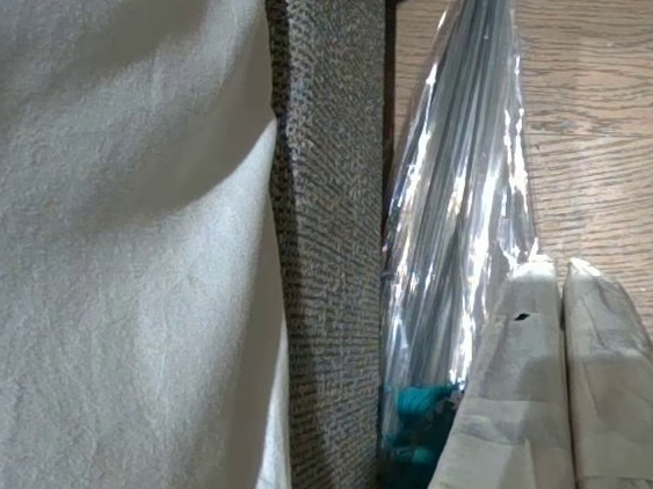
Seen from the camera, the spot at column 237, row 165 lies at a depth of 0.241 m.
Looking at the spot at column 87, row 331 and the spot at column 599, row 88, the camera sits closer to the spot at column 87, row 331.
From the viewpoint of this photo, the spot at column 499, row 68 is 0.571 m away.
